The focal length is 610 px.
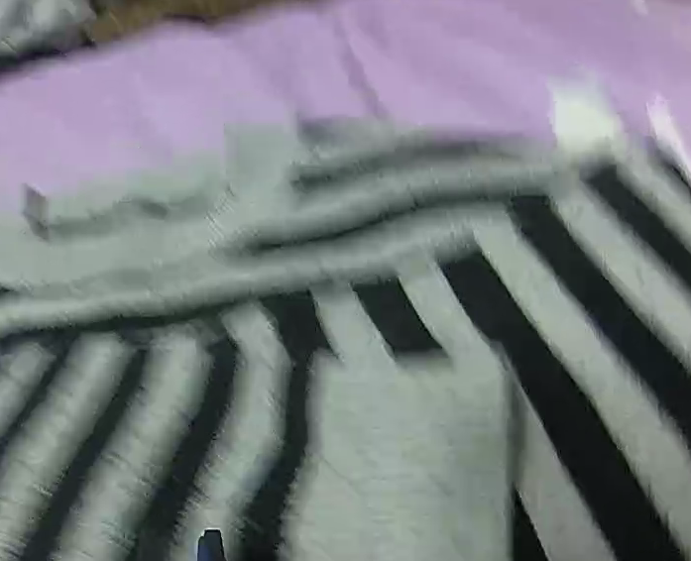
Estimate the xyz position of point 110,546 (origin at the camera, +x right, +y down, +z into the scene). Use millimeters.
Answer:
(-55, 64, 128)

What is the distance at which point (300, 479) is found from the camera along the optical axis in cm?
13.9

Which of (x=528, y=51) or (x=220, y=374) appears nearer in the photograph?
(x=220, y=374)

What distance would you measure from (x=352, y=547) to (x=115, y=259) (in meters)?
0.161

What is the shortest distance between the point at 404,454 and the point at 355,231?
0.099 meters

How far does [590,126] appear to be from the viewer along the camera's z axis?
0.771 feet

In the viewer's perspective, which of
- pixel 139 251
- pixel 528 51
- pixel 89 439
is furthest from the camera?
pixel 528 51

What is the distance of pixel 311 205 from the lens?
0.229 metres

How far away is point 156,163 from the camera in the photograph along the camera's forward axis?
0.276 metres

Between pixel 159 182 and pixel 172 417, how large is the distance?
0.455 ft

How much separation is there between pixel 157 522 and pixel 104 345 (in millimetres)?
72

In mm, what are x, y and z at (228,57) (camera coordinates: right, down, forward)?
(-56, -122, 313)

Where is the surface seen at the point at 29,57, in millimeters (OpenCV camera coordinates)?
(-295, -237, 525)

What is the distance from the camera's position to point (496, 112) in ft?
0.816

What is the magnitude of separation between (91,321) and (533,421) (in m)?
0.155

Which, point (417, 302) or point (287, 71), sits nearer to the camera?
point (417, 302)

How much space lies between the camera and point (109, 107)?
0.313 m

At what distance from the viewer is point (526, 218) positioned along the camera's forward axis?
7.48 inches

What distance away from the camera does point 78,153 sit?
0.296 metres

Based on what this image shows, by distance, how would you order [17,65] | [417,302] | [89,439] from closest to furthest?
[89,439], [417,302], [17,65]

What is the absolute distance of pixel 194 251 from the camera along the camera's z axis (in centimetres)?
22.8

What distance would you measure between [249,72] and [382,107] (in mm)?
78
